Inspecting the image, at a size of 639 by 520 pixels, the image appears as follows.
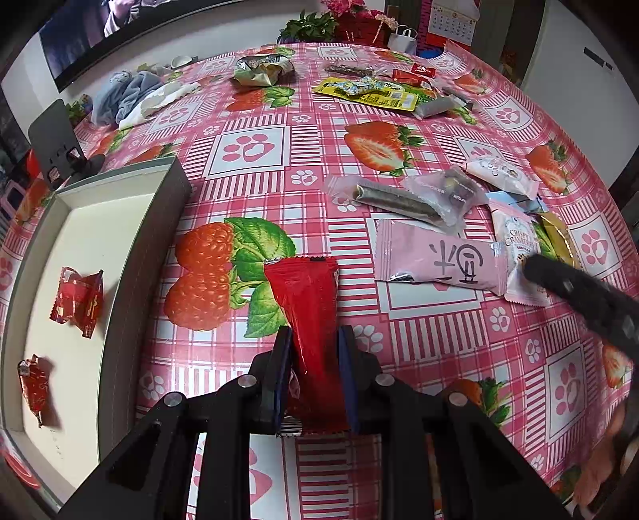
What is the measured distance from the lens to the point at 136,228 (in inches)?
6.29

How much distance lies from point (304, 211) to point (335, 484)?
167 millimetres

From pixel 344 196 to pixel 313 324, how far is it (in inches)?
3.84

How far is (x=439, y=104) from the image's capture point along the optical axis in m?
0.219

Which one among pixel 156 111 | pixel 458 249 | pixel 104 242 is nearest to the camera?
pixel 458 249

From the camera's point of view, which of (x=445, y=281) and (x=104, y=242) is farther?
(x=104, y=242)

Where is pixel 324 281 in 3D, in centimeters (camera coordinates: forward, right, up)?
(12.3, 0.5, -0.4)

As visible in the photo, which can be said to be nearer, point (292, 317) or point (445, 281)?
point (292, 317)

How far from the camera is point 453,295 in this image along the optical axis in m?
0.136

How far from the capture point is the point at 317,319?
0.369 ft

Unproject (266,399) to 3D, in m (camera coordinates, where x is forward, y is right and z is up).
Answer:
(0.072, -0.015, -0.041)

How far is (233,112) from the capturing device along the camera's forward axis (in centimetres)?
23.1

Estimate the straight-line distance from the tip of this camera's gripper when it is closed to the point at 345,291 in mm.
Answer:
31

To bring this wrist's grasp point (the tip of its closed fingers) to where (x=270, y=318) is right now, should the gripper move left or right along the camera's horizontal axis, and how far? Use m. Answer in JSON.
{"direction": "left", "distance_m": 0.024}

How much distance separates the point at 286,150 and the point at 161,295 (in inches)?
6.00

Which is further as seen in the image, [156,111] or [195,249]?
[156,111]

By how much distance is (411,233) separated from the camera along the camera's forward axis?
152mm

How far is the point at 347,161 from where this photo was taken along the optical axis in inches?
7.30

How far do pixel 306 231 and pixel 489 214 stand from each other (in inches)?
6.09

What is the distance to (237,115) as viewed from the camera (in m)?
0.227

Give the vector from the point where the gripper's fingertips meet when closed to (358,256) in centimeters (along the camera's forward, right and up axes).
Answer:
(1.6, 2.8, 4.5)

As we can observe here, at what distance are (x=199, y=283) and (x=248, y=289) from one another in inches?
1.30

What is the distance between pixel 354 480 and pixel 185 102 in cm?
45.6

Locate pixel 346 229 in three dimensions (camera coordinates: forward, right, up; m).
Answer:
(0.155, 0.021, 0.028)

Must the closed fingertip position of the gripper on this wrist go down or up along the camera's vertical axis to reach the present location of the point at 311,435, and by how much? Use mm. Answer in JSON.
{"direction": "down", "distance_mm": 47}

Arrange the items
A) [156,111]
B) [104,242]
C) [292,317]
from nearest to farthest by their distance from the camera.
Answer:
[292,317] < [104,242] < [156,111]

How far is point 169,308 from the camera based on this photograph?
13.3 cm
